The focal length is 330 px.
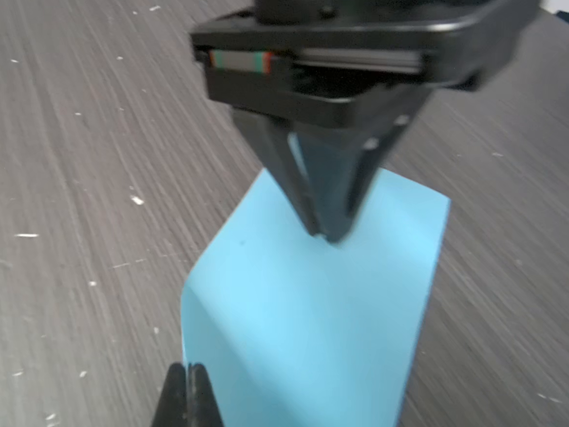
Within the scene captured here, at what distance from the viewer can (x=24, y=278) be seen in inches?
5.04

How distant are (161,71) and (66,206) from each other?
11.6 cm

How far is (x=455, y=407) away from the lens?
16.9 centimetres

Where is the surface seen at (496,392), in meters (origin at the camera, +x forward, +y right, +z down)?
(0.178, 0.088, 0.072)

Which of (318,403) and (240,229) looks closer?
(318,403)

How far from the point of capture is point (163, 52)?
0.224 metres

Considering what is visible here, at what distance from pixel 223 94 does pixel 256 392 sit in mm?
115

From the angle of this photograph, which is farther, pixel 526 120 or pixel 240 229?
pixel 526 120

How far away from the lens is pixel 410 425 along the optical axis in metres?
0.158

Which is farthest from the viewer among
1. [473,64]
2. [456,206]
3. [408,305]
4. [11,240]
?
[456,206]

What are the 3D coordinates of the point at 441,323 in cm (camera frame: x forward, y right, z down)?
(18.6, 7.1, 4.8)

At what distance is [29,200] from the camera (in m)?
0.144

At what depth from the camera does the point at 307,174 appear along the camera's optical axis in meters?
0.138

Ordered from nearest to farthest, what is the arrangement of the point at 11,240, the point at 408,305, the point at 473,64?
the point at 473,64
the point at 11,240
the point at 408,305

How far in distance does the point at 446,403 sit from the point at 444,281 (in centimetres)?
5.5

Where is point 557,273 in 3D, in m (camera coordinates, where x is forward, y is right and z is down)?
(0.223, 0.140, 0.029)

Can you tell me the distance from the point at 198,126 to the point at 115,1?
0.477 ft

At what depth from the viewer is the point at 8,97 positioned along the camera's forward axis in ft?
0.547

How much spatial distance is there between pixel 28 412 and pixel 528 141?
1.093 feet

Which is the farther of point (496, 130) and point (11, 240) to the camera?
point (496, 130)

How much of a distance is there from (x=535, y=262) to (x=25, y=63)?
332 millimetres

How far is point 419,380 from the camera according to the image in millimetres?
169

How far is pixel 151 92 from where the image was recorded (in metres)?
0.202
